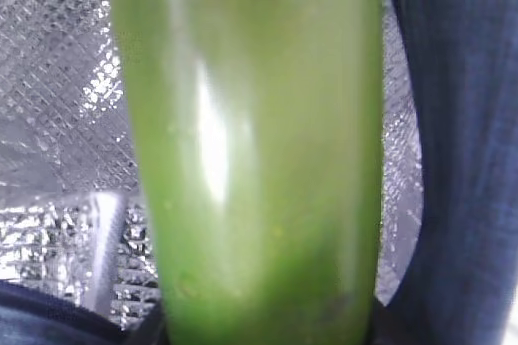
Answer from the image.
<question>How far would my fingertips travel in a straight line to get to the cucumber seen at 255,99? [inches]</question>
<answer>2.6</answer>
